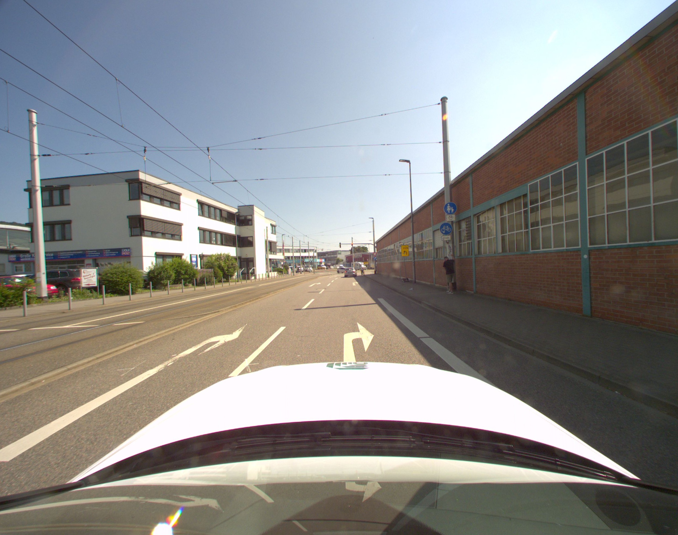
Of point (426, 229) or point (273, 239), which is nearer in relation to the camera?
point (426, 229)

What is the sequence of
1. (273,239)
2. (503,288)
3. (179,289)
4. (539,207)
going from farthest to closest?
1. (273,239)
2. (179,289)
3. (503,288)
4. (539,207)

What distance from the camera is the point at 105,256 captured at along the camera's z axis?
2452 centimetres

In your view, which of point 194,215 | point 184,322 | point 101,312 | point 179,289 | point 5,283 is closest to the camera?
point 184,322

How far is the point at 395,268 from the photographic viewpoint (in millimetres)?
28468

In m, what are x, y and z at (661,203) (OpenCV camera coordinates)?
(5.42, -1.06, 4.32)

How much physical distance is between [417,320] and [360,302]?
4032mm

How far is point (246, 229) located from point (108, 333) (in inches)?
1466

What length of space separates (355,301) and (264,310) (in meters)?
3.89

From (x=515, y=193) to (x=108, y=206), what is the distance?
108ft

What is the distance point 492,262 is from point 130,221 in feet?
98.5

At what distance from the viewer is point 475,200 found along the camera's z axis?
10535 millimetres

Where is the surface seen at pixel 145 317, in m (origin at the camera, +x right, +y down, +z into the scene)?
(-6.48, 1.67, 8.27)

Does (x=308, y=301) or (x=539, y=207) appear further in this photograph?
(x=308, y=301)

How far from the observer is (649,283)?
456cm

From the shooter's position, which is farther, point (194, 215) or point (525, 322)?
point (194, 215)

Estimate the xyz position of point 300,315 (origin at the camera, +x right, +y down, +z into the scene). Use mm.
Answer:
(-1410, 1588, 8285)

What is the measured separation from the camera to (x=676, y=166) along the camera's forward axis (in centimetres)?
412

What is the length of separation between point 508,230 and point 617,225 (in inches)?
124

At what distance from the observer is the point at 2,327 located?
7.82 metres

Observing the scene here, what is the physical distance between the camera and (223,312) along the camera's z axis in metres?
9.37

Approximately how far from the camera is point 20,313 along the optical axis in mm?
10187

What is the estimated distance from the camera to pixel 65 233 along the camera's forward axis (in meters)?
25.5
